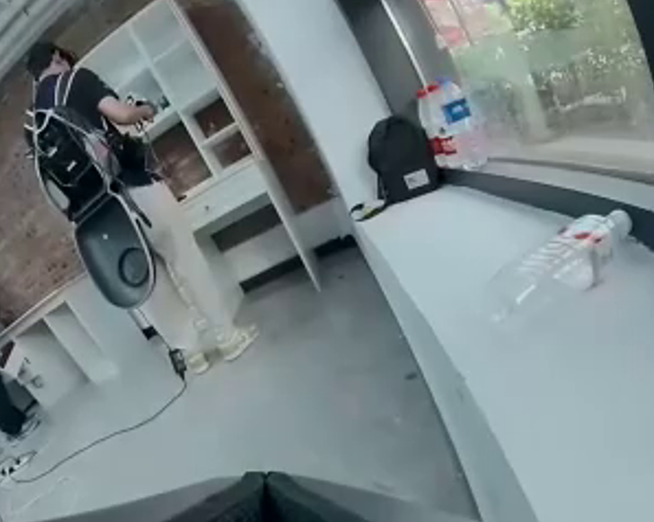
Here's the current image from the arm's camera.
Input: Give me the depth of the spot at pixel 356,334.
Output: 1.230 m
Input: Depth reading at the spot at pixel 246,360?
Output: 1.373 m
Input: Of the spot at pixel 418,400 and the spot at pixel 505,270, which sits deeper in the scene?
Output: the spot at pixel 418,400
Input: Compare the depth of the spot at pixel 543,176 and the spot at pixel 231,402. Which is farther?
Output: the spot at pixel 231,402
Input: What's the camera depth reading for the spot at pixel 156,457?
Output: 0.938 m
